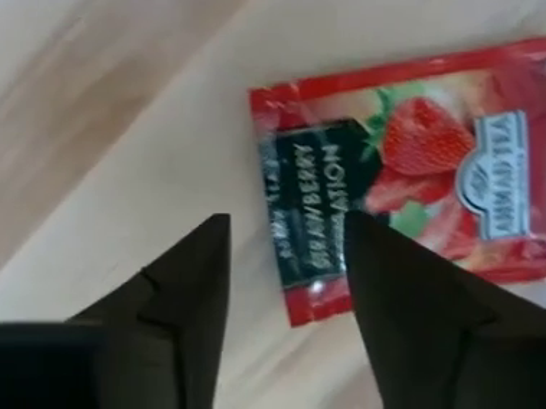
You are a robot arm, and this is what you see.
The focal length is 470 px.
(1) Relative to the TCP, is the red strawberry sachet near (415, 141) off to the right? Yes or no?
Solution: Yes
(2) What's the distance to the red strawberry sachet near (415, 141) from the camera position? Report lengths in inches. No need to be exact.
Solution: Approximately 4 inches
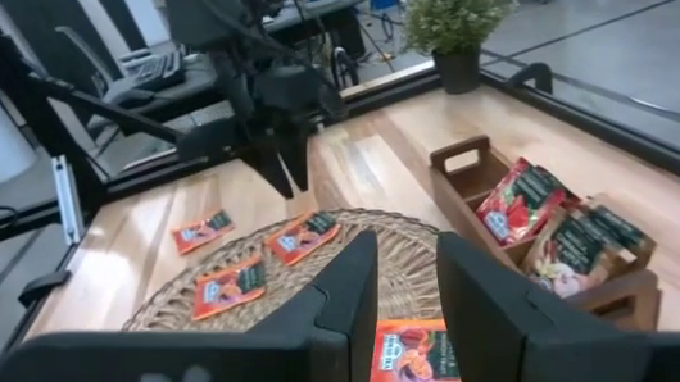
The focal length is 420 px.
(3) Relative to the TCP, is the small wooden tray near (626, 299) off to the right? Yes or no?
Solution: Yes
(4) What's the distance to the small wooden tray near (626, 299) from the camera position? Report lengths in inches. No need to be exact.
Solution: Approximately 11 inches
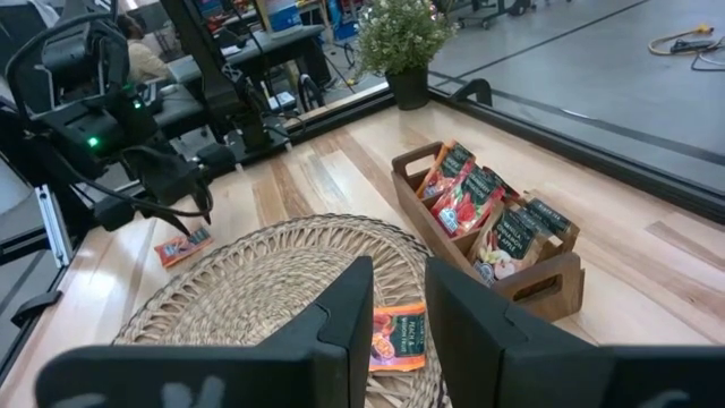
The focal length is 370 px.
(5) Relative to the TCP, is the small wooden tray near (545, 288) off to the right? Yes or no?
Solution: Yes
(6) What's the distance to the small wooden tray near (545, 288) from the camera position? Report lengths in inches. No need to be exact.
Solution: Approximately 11 inches
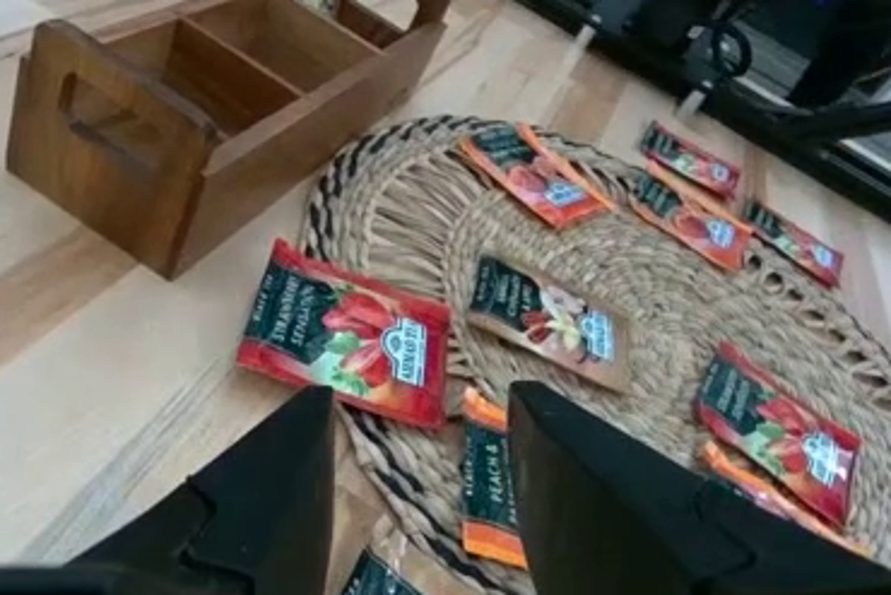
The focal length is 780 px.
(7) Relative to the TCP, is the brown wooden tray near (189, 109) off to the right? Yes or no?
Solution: No
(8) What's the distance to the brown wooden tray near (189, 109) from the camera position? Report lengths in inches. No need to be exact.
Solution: Approximately 10 inches
